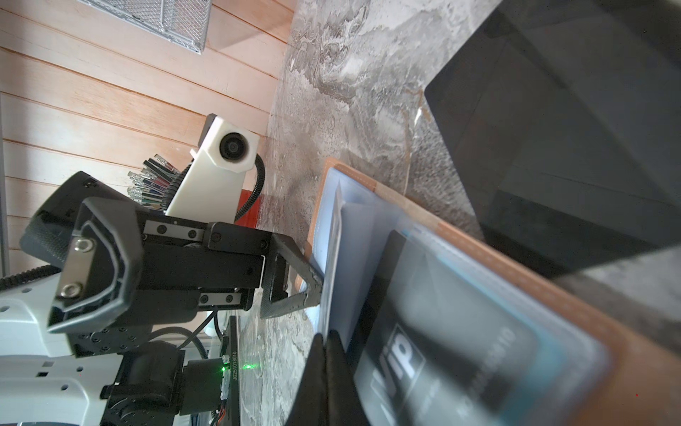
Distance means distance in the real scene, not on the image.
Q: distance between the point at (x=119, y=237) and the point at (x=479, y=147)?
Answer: Around 0.147 m.
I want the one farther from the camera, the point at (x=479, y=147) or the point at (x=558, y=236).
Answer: The point at (x=479, y=147).
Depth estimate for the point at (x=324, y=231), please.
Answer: Around 0.153 m.
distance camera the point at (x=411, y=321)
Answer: Around 0.085 m.
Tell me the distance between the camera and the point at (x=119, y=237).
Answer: Around 0.103 m.
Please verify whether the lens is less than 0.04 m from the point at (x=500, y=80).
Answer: No.
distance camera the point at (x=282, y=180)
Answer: Around 0.313 m.
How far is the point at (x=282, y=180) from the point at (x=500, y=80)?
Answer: Around 0.259 m.
